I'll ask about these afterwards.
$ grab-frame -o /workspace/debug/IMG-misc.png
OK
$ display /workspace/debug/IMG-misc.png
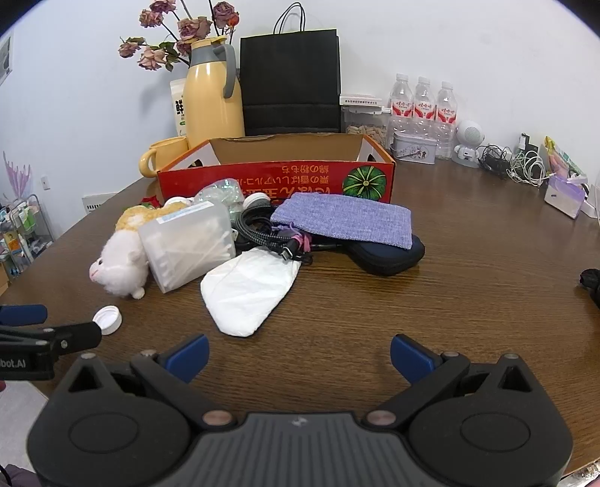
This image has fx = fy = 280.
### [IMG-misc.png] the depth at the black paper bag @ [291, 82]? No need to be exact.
0.57 m

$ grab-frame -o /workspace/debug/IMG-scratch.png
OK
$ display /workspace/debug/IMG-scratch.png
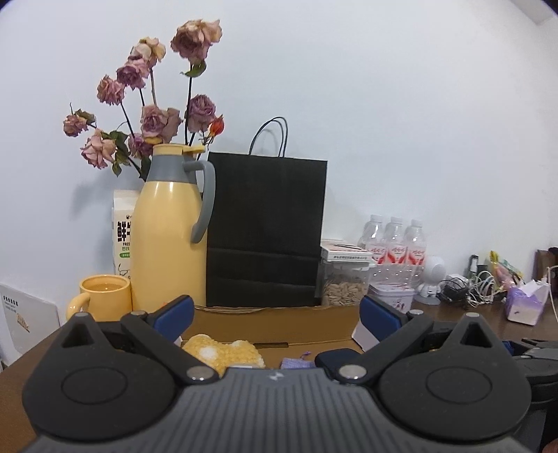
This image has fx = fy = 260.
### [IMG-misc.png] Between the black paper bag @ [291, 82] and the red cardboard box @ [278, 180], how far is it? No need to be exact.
0.41 m

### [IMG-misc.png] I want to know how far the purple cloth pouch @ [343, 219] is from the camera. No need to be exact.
0.28 m

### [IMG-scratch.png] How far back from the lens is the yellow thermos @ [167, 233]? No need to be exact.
0.37 m

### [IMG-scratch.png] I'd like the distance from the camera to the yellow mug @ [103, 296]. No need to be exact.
0.33 m

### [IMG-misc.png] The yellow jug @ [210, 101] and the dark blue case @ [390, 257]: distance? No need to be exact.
0.51 m

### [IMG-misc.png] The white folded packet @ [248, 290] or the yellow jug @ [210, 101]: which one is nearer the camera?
the white folded packet

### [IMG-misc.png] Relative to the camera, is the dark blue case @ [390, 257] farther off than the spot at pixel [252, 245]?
no

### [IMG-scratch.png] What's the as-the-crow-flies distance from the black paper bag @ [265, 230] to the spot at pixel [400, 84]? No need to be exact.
0.58 m

